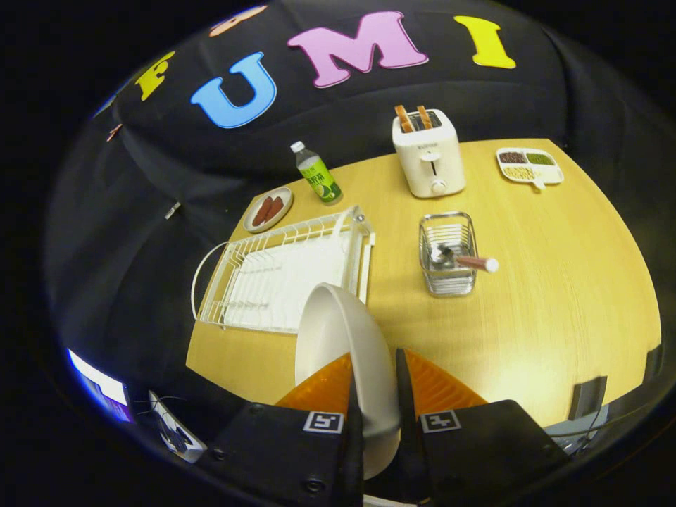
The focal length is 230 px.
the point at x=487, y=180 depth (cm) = 42.1
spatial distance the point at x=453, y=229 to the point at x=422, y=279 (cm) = 10.9
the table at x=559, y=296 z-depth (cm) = 21.1
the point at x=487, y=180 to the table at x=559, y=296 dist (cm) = 34.1
